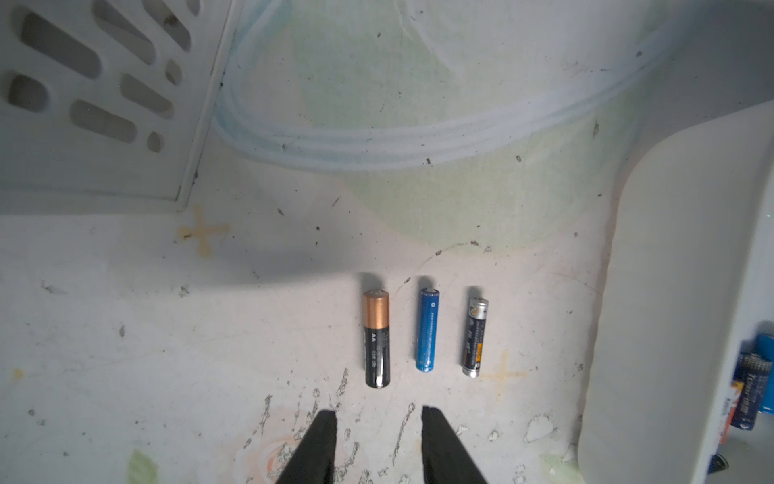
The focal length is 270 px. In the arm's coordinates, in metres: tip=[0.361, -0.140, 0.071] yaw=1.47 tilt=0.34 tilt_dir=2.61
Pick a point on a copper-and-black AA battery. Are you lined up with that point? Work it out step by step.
Copper-and-black AA battery: pixel (375, 298)
Spot straight below the gripper: (366, 342)
Error right in the picture ≈ 0.005 m
Error up in the picture ≈ 0.022 m
Picture right, in the arm's axes = (cos(yaw), sin(yaw)) = (cos(1.47), sin(1.47)) = (0.101, 0.995)
Picture up, in the arm's axes = (-sin(yaw), cos(yaw)) = (-0.995, 0.101)
Move = error right × picture right + error up × picture up = 0.005 × (0.101, 0.995) + 0.022 × (-0.995, 0.101) = (-0.021, 0.007) m
Target = tip + move = (0.361, -0.140) + (-0.021, 0.007) = (0.340, -0.133) m
Distance to move = √((-0.021)² + 0.007²) = 0.022 m
Lined up (within 0.02 m)? 0.022 ≥ 0.02, so no
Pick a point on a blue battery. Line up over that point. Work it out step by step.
Blue battery: pixel (428, 295)
Spot straight below the gripper: (366, 342)
Error right in the picture ≈ 0.034 m
Error up in the picture ≈ 0.022 m
Picture right, in the arm's axes = (cos(yaw), sin(yaw)) = (cos(1.47), sin(1.47)) = (0.101, 0.995)
Picture up, in the arm's axes = (-sin(yaw), cos(yaw)) = (-0.995, 0.101)
Move = error right × picture right + error up × picture up = 0.034 × (0.101, 0.995) + 0.022 × (-0.995, 0.101) = (-0.018, 0.036) m
Target = tip + move = (0.361, -0.140) + (-0.018, 0.036) = (0.343, -0.104) m
Distance to move = √((-0.018)² + 0.036²) = 0.040 m
Lined up to begin with (within 0.02 m)? 0.040 ≥ 0.02, so no
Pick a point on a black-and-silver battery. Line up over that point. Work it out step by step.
Black-and-silver battery: pixel (479, 305)
Spot straight below the gripper: (366, 342)
Error right in the picture ≈ 0.064 m
Error up in the picture ≈ 0.015 m
Picture right, in the arm's axes = (cos(yaw), sin(yaw)) = (cos(1.47), sin(1.47)) = (0.101, 0.995)
Picture up, in the arm's axes = (-sin(yaw), cos(yaw)) = (-0.995, 0.101)
Move = error right × picture right + error up × picture up = 0.064 × (0.101, 0.995) + 0.015 × (-0.995, 0.101) = (-0.008, 0.065) m
Target = tip + move = (0.361, -0.140) + (-0.008, 0.065) = (0.353, -0.075) m
Distance to move = √((-0.008)² + 0.065²) = 0.065 m
Lined up to begin with (within 0.02 m)? 0.065 ≥ 0.02, so no
